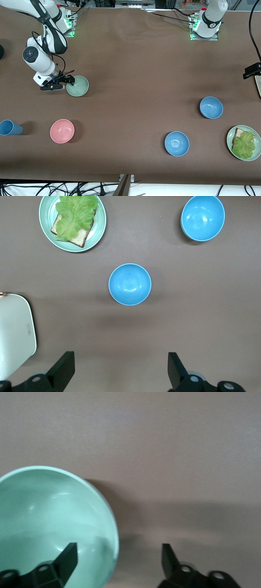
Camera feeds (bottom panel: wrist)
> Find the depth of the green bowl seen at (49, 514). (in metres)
0.194 m
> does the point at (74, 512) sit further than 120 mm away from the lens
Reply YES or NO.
YES
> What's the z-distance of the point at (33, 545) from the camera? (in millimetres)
190 mm
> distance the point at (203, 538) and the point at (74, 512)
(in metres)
0.159 m
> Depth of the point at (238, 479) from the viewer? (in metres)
0.176 m
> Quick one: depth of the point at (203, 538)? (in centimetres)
18.7 cm
